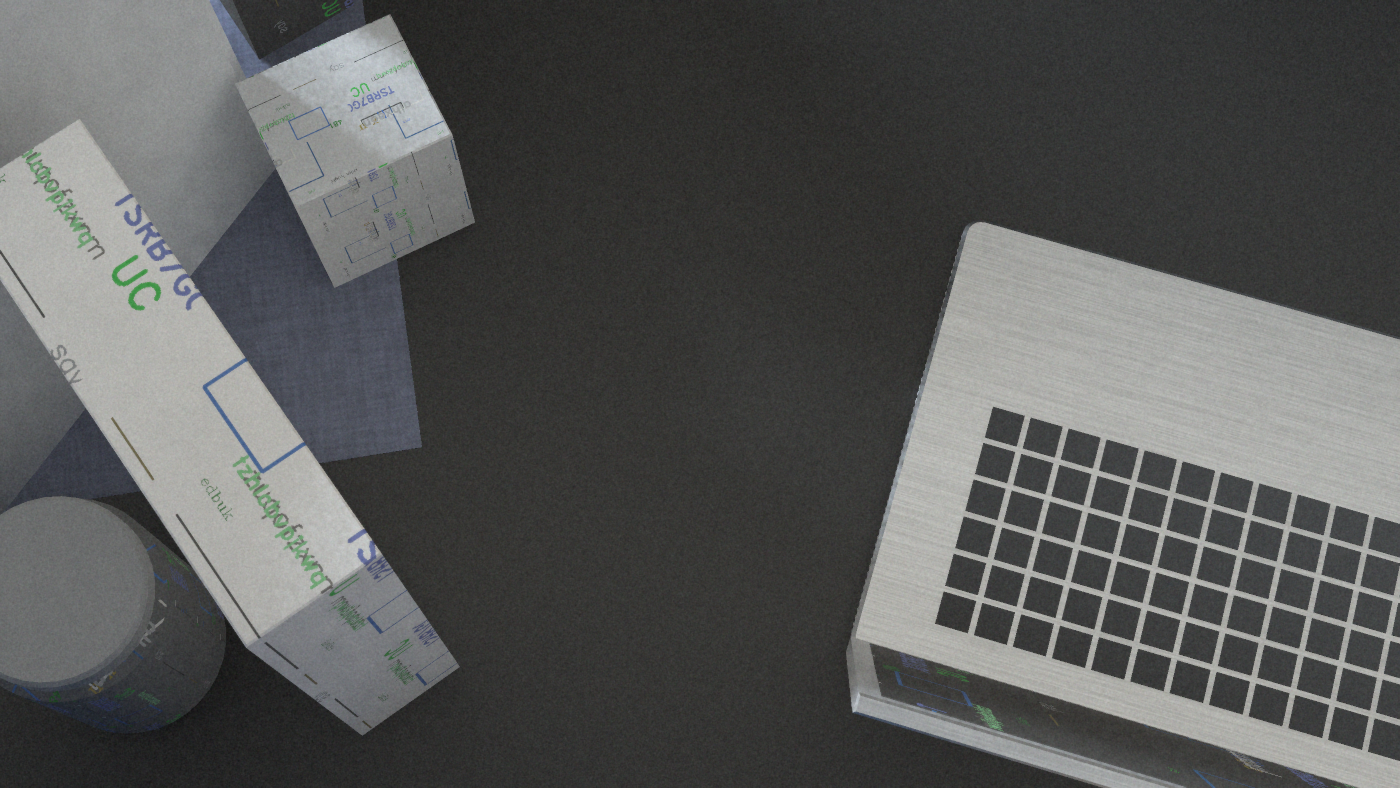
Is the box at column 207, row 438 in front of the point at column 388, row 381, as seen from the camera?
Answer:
Yes.
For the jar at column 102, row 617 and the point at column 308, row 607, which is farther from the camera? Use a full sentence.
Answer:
Comparing the jar at column 102, row 617 with the point at column 308, row 607, the object at greater depth is the jar at column 102, row 617.
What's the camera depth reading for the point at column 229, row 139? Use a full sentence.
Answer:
From where the picture was taken, the point at column 229, row 139 is about 0.957 metres away.
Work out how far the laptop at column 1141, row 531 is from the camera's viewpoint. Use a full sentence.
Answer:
The laptop at column 1141, row 531 lies at roughly 0.969 metres from the camera.
